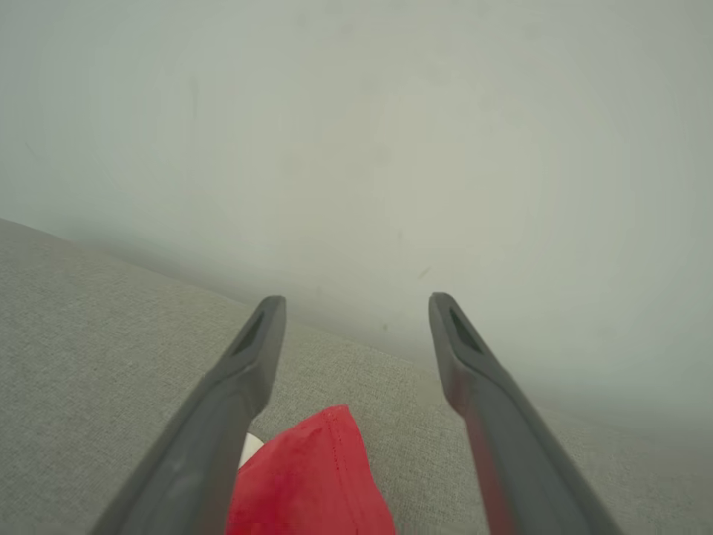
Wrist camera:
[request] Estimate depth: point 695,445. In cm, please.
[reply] around 36.1 cm
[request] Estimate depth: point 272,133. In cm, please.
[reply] around 38.9 cm
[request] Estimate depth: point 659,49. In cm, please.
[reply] around 24.5 cm
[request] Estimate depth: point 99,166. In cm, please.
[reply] around 50.4 cm
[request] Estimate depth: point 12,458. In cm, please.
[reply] around 18.0 cm
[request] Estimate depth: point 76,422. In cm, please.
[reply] around 20.0 cm
